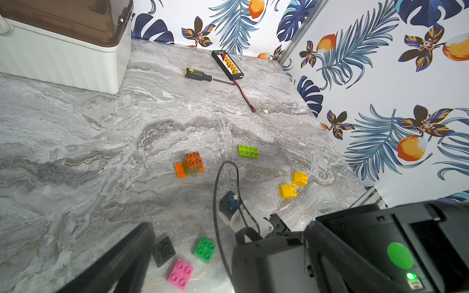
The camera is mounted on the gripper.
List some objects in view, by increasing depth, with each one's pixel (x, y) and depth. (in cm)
1. pink toy brick: [180, 276], 27.5 cm
2. black square block: [163, 251], 27.9 cm
3. green toy brick: [204, 251], 30.6 cm
4. white plastic container: [40, 74], 33.3 cm
5. orange toy brick: [181, 173], 37.2 cm
6. orange toy brick: [193, 162], 37.2 cm
7. yellow toy brick: [288, 191], 45.7 cm
8. green toy brick: [244, 151], 47.5 cm
9. yellow toy brick: [299, 179], 49.6 cm
10. yellow black screwdriver: [190, 73], 52.6 cm
11. black power strip: [232, 71], 63.3 cm

